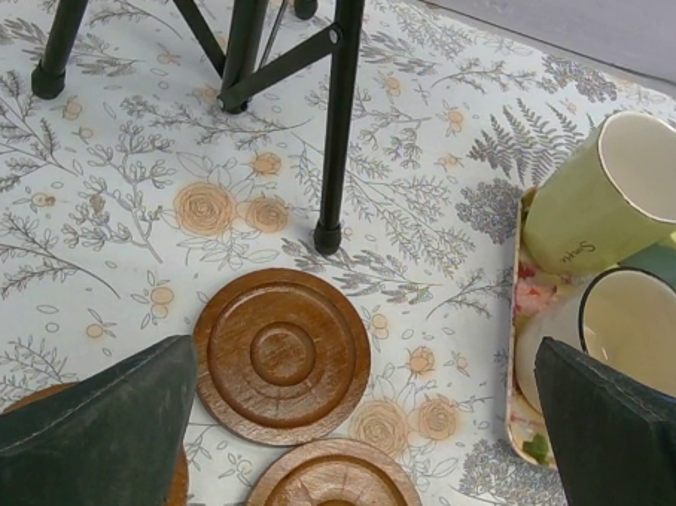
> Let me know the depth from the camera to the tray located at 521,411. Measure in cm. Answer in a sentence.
The tray located at 521,411 has a depth from the camera of 38.6 centimetres.
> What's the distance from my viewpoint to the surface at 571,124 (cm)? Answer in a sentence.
The camera sees the surface at 571,124 at a depth of 51.3 centimetres.
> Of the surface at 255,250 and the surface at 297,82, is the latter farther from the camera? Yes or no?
yes
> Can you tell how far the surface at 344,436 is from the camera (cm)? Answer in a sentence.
The surface at 344,436 lies at roughly 35.4 centimetres from the camera.
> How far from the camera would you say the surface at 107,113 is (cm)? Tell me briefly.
The surface at 107,113 sits 40.1 centimetres from the camera.
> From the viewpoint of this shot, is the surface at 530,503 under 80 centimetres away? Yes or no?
yes
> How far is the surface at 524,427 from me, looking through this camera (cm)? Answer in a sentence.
As far as I can tell, the surface at 524,427 is 38.3 centimetres from the camera.
